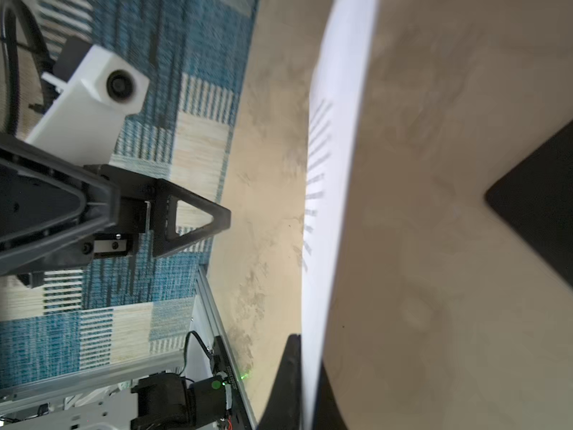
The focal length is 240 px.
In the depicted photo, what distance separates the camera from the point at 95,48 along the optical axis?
0.552ft

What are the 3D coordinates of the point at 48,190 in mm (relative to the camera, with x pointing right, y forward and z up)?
(-105, 114, 10)

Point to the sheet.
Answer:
(328, 185)

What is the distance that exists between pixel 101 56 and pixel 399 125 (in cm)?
22.0

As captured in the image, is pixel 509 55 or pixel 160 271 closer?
pixel 509 55

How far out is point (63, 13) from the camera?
40.2 cm

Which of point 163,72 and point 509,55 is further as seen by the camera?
point 163,72

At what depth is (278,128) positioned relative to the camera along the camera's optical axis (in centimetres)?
36.7

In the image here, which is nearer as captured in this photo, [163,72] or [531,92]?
[531,92]

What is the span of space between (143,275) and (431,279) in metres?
0.661

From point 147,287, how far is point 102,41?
0.505m

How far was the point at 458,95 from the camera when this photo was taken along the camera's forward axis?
0.523 feet

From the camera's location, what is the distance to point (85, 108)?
0.575 ft

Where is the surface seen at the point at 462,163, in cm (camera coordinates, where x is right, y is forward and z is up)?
(11.8, 15.5, 3.2)

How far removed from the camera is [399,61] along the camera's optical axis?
0.654ft

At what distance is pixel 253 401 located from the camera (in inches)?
15.08

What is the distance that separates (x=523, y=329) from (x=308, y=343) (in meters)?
0.132

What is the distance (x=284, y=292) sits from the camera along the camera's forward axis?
0.327 meters
